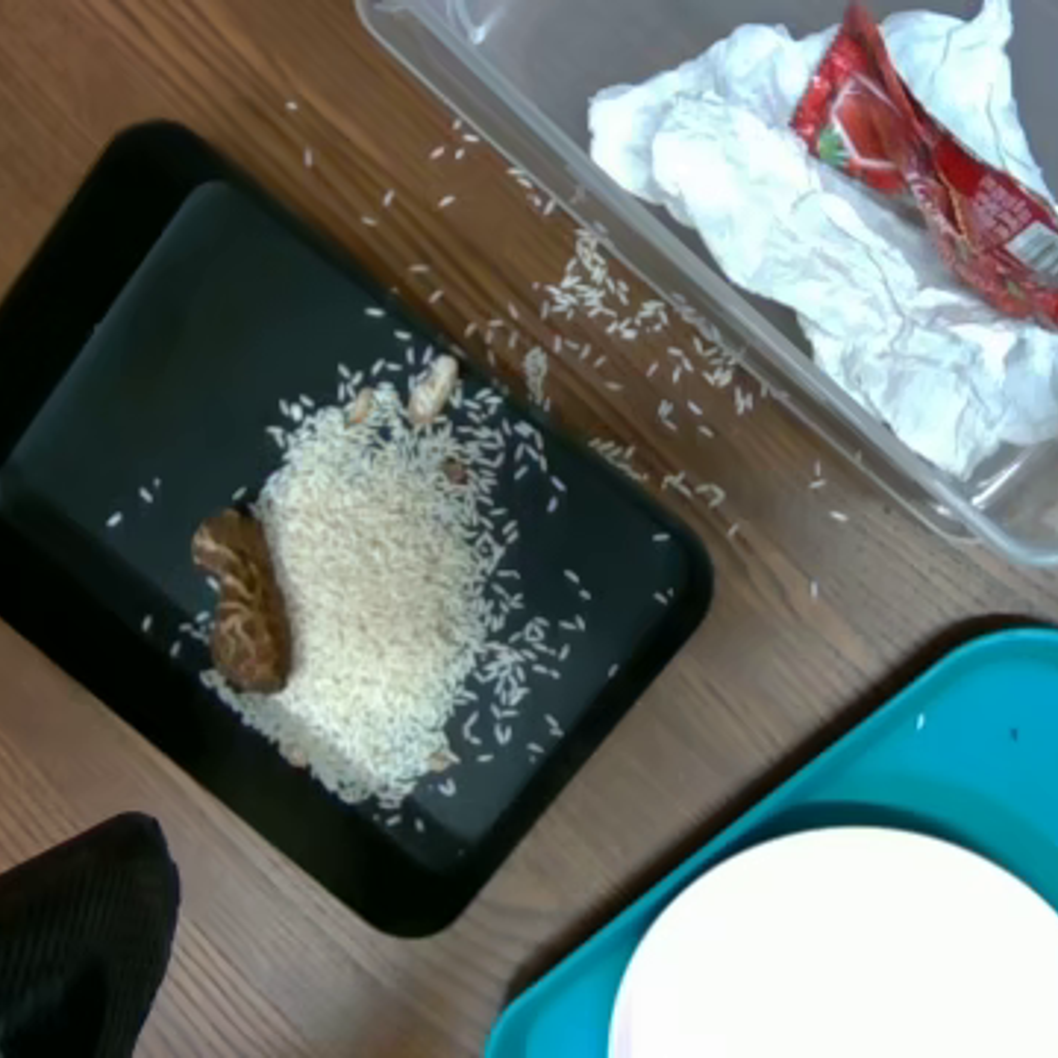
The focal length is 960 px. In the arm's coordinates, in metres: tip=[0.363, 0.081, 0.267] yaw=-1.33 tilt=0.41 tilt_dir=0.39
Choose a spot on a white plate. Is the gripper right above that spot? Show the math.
White plate: at (856, 941)
Going straight down, the gripper lands at: (682, 590)
Offset right in the image ≈ 0.068 m
Offset up in the image ≈ -0.133 m
Image right, in the arm's axes = (cos(yaw), sin(yaw)) = (cos(-1.33), sin(-1.33)) = (0.238, -0.971)
Image up, in the arm's axes = (-sin(yaw), cos(yaw)) = (0.971, 0.238)
Move = offset right × image right + offset up × image up = 0.068 × (0.238, -0.971) + (-0.133) × (0.971, 0.238) = (-0.113, -0.098) m
Goal = tip + move = (0.363, 0.081) + (-0.113, -0.098) = (0.250, -0.017) m
Distance to move = √((-0.113)² + (-0.098)²) = 0.150 m
Lined up (within 0.02 m)? 0.150 ≥ 0.02, so no
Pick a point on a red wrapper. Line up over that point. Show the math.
Red wrapper: at (1021, 251)
Going straight down, the gripper lands at: (682, 590)
Offset right in the image ≈ 0.106 m
Offset up in the image ≈ 0.115 m
Image right, in the arm's axes = (cos(yaw), sin(yaw)) = (cos(-1.33), sin(-1.33)) = (0.238, -0.971)
Image up, in the arm's axes = (-sin(yaw), cos(yaw)) = (0.971, 0.238)
Move = offset right × image right + offset up × image up = 0.106 × (0.238, -0.971) + 0.115 × (0.971, 0.238) = (0.137, -0.076) m
Goal = tip + move = (0.363, 0.081) + (0.137, -0.076) = (0.500, 0.005) m
Distance to move = √(0.137² + (-0.076)²) = 0.157 m
Lined up already (within 0.02 m)? 0.157 ≥ 0.02, so no
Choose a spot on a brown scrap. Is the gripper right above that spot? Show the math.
Brown scrap: at (251, 642)
Going straight down, the gripper lands at: (682, 590)
Offset right in the image ≈ -0.163 m
Offset up in the image ≈ -0.022 m
Image right, in the arm's axes = (cos(yaw), sin(yaw)) = (cos(-1.33), sin(-1.33)) = (0.238, -0.971)
Image up, in the arm's axes = (-sin(yaw), cos(yaw)) = (0.971, 0.238)
Move = offset right × image right + offset up × image up = -0.163 × (0.238, -0.971) + (-0.022) × (0.971, 0.238) = (-0.060, 0.153) m
Goal = tip + move = (0.363, 0.081) + (-0.060, 0.153) = (0.303, 0.234) m
Distance to move = √((-0.060)² + 0.153²) = 0.164 m
Lined up (within 0.02 m)? 0.164 ≥ 0.02, so no
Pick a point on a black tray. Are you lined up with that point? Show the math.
Black tray: at (183, 318)
Going straight down, the gripper lands at: (682, 590)
Offset right in the image ≈ -0.198 m
Offset up in the image ≈ 0.103 m
Image right, in the arm's axes = (cos(yaw), sin(yaw)) = (cos(-1.33), sin(-1.33)) = (0.238, -0.971)
Image up, in the arm's axes = (-sin(yaw), cos(yaw)) = (0.971, 0.238)
Move = offset right × image right + offset up × image up = -0.198 × (0.238, -0.971) + 0.103 × (0.971, 0.238) = (0.053, 0.217) m
Goal = tip + move = (0.363, 0.081) + (0.053, 0.217) = (0.416, 0.298) m
Distance to move = √(0.053² + 0.217²) = 0.223 m
Lined up (within 0.02 m)? 0.223 ≥ 0.02, so no
